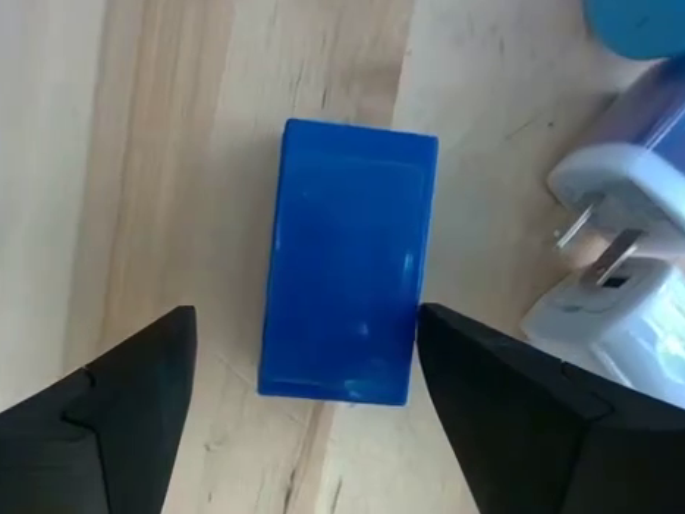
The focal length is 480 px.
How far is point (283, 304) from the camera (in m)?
0.10
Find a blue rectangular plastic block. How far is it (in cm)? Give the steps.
Pixel: (357, 171)
Edges: (333, 398), (361, 128)
Span in the image = sqrt((361 - 333)^2 + (398 - 128)^2) = 271 px
True span ≈ 5.9 cm
Depth = focal length * true span / span in the image = 480 * 5.9 / 271 = 10.5 cm
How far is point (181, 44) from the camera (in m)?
0.12
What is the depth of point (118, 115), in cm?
11.7
